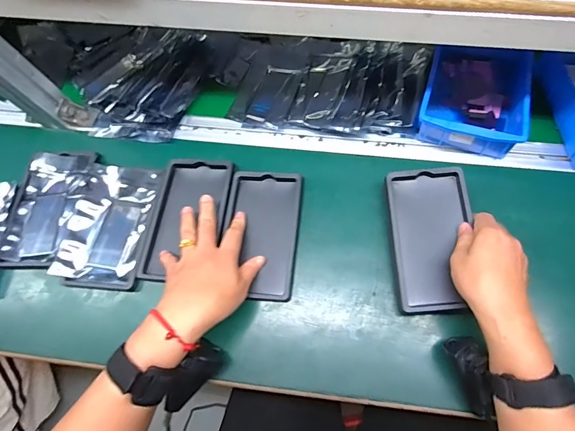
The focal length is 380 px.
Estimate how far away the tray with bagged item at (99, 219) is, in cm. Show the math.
Edge pixels: (123, 167), (87, 287)
Actual size: about 16.2 cm
Apparent size = sqrt((123 - 87)^2 + (287 - 167)^2) = 125 px
Depth = focal length * actual size / apparent size = 380 * 16.2 / 125 = 49.2 cm
